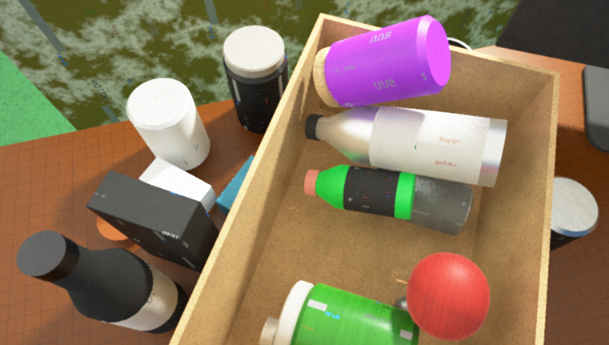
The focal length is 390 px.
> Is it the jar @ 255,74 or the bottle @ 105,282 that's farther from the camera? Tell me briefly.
Probably the jar.
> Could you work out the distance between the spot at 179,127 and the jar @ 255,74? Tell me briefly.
Just about 107 mm.
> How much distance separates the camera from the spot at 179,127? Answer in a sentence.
The depth is 458 mm.
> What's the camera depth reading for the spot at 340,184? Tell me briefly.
419 mm from the camera.
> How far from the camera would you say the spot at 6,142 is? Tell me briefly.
About 1568 mm.
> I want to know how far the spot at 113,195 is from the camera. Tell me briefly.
Roughly 352 mm.
